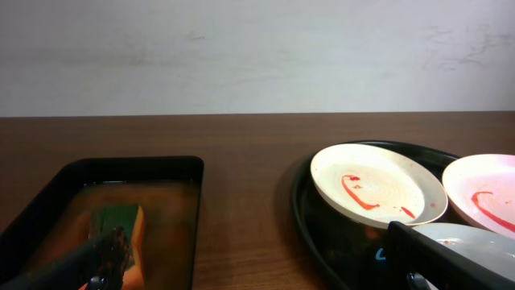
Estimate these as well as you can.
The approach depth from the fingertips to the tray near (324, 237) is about 160 mm.
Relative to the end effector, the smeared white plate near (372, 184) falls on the right.
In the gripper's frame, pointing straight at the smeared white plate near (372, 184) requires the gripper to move down.
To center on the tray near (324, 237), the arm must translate right.
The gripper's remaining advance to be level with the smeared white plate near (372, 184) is 260 mm.
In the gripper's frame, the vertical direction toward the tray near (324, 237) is down.
